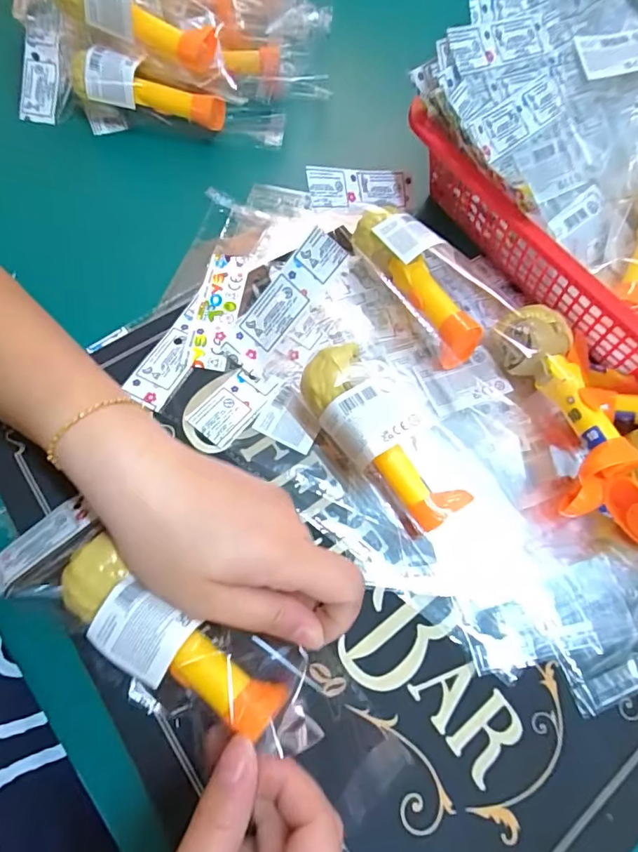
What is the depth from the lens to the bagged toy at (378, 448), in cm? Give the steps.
Edges: (315, 354), (457, 511)
Actual size across the view ≈ 12.4 cm
Apparent size = √((457 − 315)² + (511 − 354)²) = 212 px
Focal length ≈ 480 px
Distance from the camera = focal length × actual size ÷ apparent size = 480 × 12.4 ÷ 212 = 28.1 cm
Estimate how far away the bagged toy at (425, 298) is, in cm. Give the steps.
Edges: (364, 213), (469, 357)
Actual size across the view ≈ 12.0 cm
Apparent size = √((469 − 364)² + (357 − 213)²) = 178 px
Distance from the camera = focal length × actual size ÷ apparent size = 480 × 12.0 ÷ 178 = 32.4 cm
